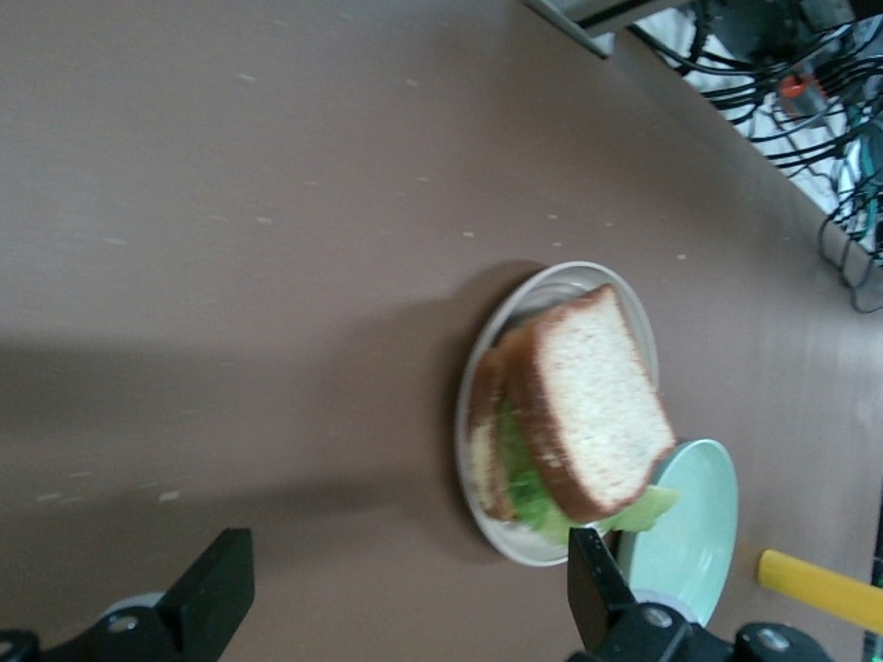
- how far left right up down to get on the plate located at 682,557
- The planar move that aligns the end effector with the plate located at 682,557 is 23.7 cm to the right and 18.1 cm down.
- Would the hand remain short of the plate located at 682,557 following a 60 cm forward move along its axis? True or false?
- false
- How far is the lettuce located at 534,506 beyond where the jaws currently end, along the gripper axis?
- The forward offset of the lettuce located at 534,506 from the gripper's fingertips along the approach axis is 12.1 cm.
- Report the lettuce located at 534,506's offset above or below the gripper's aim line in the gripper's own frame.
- The gripper's vertical error to the lettuce located at 534,506, expressed in its own frame, is 4.0 cm down.
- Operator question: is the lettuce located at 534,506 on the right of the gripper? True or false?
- true
